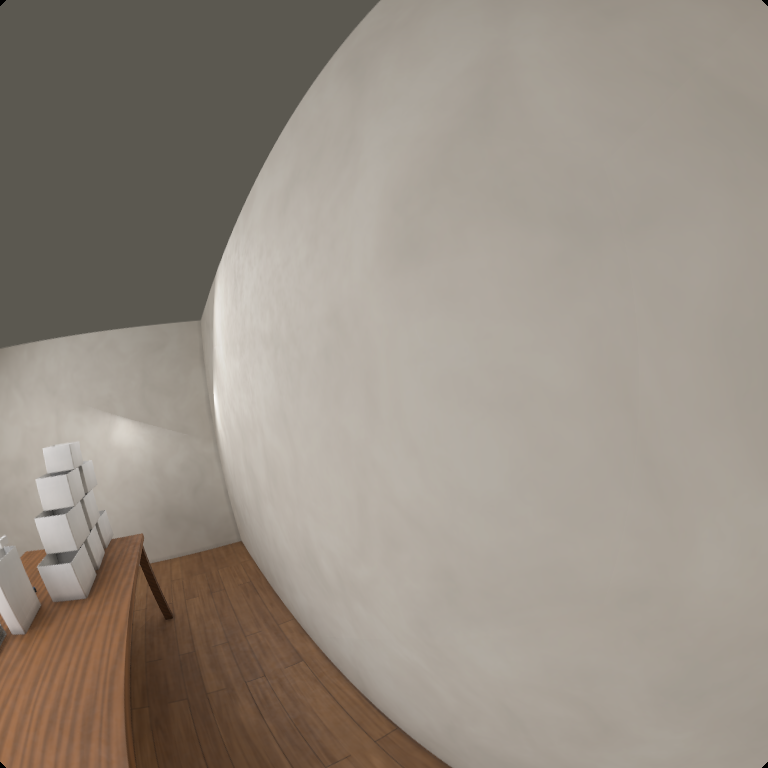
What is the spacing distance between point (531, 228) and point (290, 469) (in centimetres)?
113.5

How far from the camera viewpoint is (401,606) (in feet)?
2.316

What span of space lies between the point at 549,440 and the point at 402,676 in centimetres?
99.7

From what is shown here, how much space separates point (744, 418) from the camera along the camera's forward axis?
6.90 inches

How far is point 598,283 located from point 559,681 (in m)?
0.647

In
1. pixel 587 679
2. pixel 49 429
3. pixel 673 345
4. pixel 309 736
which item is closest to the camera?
pixel 673 345

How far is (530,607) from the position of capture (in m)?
0.403

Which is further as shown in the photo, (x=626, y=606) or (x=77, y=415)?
(x=77, y=415)

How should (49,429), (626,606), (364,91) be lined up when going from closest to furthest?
(626,606)
(364,91)
(49,429)

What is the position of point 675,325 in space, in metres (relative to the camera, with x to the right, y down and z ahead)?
(0.297, -0.060, 0.233)

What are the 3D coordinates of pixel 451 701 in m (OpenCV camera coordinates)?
(0.189, 0.888, 0.584)

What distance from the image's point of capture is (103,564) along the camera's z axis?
49.18 inches

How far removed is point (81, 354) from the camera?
7.794 feet

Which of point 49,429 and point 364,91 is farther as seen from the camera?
point 49,429

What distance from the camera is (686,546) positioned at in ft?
0.727

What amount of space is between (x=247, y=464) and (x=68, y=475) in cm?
118.5

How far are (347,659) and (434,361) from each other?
5.019ft

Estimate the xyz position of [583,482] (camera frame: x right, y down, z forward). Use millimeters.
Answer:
(248, 122, 338)

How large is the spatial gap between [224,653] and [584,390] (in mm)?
2418

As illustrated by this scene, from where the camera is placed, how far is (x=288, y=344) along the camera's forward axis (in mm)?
1026

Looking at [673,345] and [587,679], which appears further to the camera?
[587,679]

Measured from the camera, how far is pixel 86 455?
2328mm

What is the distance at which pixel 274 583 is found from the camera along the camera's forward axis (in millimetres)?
2134
